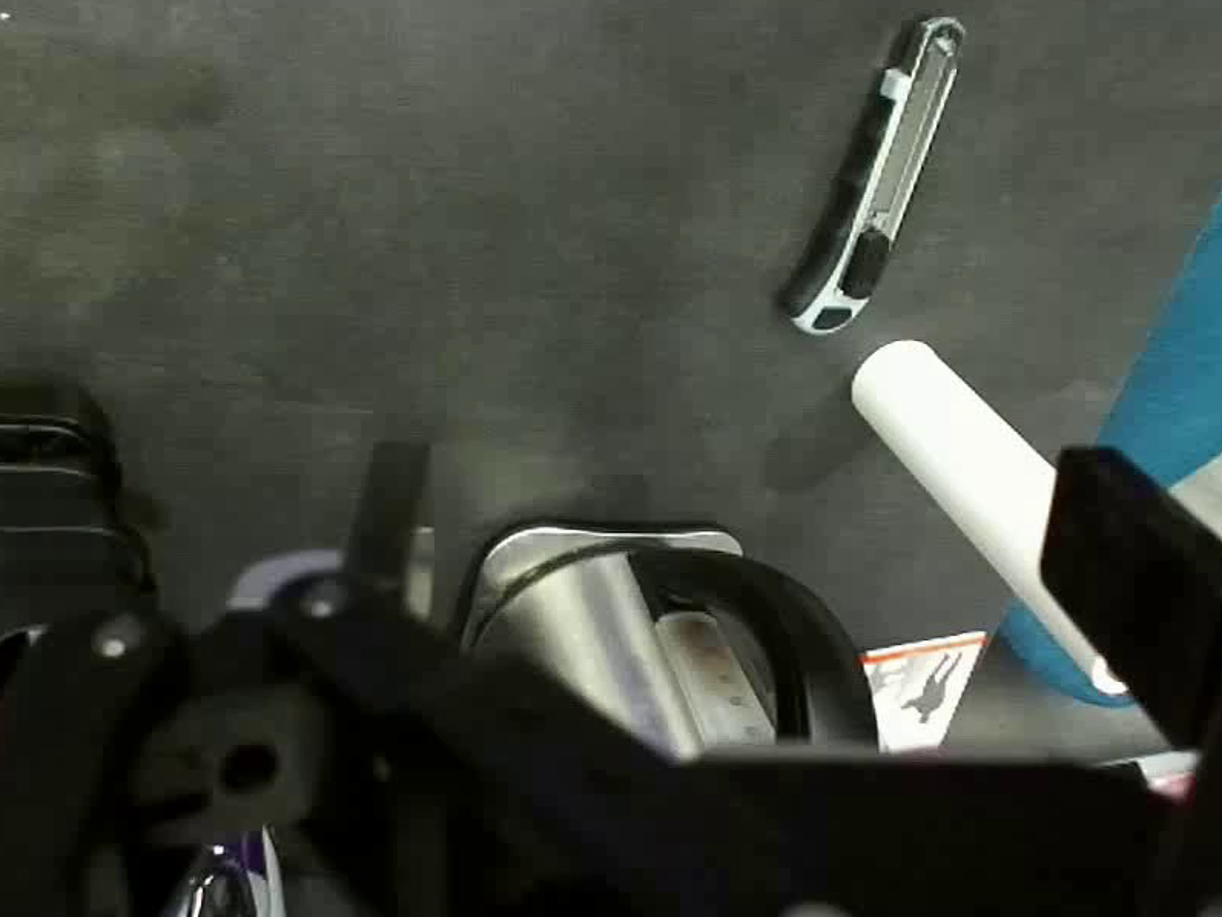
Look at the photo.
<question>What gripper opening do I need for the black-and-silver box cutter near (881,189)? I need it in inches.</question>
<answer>1.5 inches.</answer>
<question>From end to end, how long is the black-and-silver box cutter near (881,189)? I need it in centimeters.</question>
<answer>16.2 centimeters.</answer>
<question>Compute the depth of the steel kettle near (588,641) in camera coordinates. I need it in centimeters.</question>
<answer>58.5 centimeters.</answer>
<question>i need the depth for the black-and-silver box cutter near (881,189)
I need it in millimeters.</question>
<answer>544 millimeters.</answer>
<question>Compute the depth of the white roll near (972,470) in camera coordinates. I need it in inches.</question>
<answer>22.0 inches.</answer>
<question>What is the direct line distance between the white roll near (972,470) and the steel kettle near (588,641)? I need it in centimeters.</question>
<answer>21.2 centimeters.</answer>
